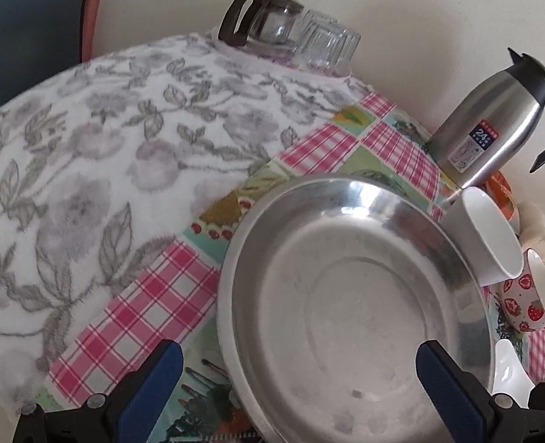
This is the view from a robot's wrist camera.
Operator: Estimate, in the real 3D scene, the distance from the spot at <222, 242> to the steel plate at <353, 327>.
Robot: 10.9 centimeters
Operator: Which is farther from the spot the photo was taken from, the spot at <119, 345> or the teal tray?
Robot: Not in this picture
